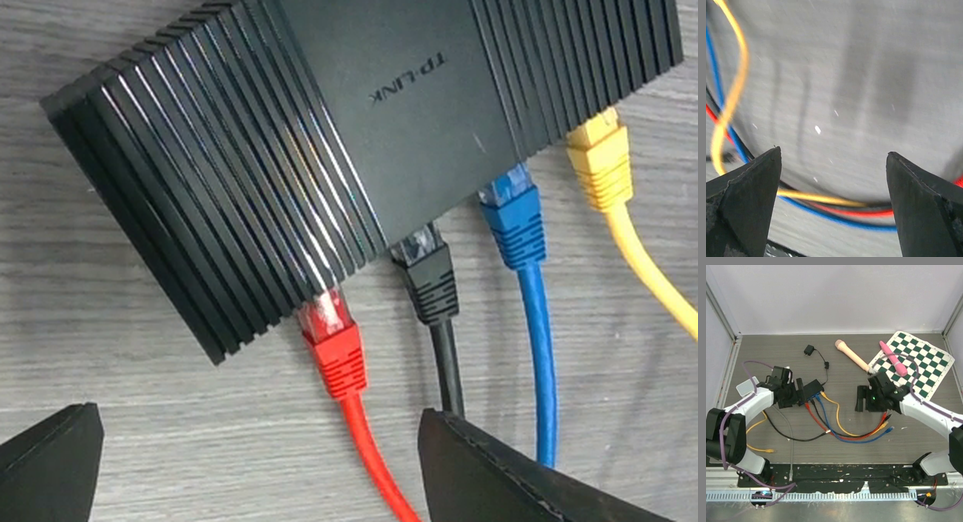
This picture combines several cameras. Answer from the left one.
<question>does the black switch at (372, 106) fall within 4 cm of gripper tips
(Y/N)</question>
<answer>N</answer>
